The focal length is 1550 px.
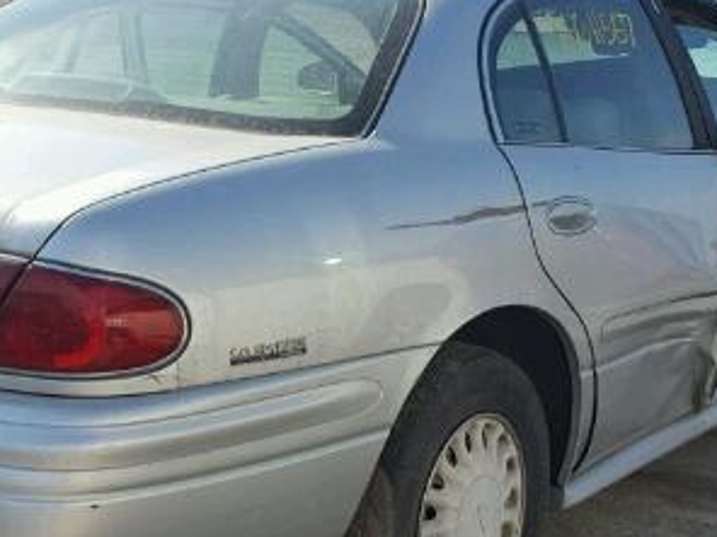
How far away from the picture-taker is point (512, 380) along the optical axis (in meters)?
3.46

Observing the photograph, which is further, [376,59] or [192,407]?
[376,59]

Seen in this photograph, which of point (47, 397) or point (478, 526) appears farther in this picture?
point (478, 526)

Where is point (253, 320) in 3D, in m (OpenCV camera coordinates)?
(-0.19, 0.09, 2.83)

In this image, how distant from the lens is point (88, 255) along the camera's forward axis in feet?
8.74

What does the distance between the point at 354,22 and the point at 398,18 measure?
4.3 inches

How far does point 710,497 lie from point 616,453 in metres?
0.88

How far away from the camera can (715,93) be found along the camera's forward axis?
4545mm

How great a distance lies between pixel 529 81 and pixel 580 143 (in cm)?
21

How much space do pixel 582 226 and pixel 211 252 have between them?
1195mm

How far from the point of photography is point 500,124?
3.55m

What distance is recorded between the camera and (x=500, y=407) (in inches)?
135

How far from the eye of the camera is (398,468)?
3175 millimetres

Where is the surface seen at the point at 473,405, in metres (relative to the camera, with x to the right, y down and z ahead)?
(0.24, 0.29, 3.34)

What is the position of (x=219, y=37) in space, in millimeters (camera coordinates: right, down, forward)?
(-340, -566, 3757)

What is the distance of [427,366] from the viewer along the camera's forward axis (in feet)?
10.7

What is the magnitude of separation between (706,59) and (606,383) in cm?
127

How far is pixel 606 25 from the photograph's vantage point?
4.20 m

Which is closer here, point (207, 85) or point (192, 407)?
point (192, 407)

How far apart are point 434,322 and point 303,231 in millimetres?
410

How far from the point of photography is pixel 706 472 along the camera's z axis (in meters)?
5.00
